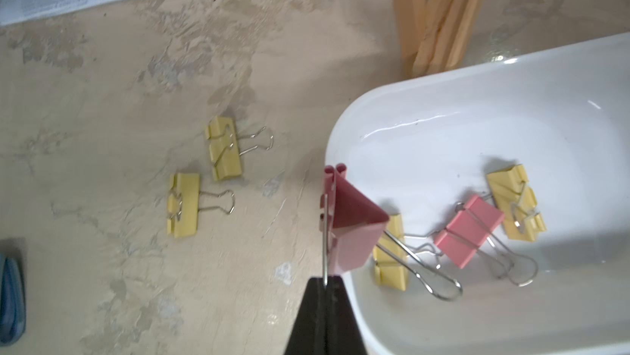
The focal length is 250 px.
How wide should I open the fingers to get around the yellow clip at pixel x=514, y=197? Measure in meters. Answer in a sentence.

A grasp on the yellow clip at pixel x=514, y=197 requires a jaw opening of about 0.028 meters.

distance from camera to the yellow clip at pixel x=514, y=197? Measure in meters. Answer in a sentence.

The yellow clip at pixel x=514, y=197 appears at a camera distance of 0.191 meters.

